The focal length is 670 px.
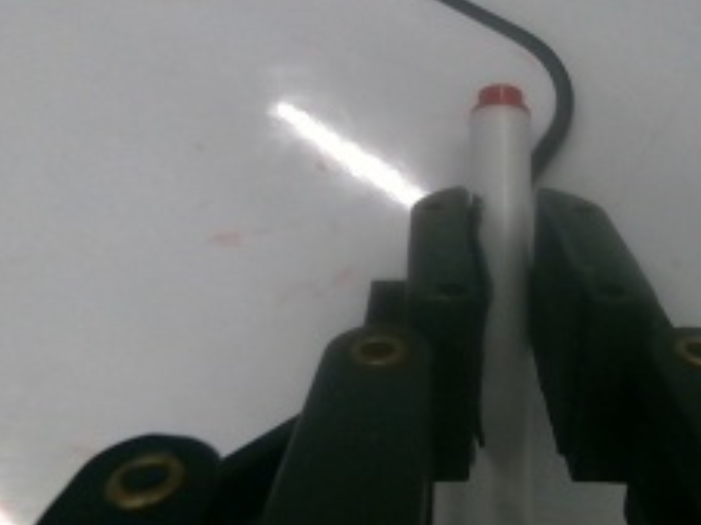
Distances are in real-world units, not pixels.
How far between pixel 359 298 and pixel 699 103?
0.082 m

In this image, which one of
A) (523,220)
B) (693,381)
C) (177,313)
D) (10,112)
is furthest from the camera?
(10,112)

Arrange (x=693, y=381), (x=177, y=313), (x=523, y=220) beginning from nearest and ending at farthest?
(x=693, y=381) → (x=523, y=220) → (x=177, y=313)

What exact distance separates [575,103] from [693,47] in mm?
31

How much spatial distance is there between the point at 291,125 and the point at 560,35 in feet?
0.202

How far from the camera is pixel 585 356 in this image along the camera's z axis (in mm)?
72

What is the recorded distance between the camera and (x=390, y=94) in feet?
0.441

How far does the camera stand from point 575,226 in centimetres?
8.8

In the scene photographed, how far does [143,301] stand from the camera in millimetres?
124

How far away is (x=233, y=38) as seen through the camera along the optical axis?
5.68 inches

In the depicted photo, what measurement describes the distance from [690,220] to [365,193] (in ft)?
0.205

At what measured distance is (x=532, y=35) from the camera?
13.6 centimetres

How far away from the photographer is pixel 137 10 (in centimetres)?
15.0

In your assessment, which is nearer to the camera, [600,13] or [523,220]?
[523,220]

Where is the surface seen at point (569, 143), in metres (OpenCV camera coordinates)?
(0.044, -0.024, 0.130)

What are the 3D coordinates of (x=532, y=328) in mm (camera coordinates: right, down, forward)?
(26, 9, 93)

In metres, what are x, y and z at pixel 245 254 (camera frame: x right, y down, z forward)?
(-0.018, -0.002, 0.125)

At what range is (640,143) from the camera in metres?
0.128

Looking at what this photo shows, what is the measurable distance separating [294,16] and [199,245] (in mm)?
55

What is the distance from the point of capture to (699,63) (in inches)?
5.26

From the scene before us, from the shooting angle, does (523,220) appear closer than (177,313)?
Yes

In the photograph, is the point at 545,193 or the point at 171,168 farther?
the point at 171,168

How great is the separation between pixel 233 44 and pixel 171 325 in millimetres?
61
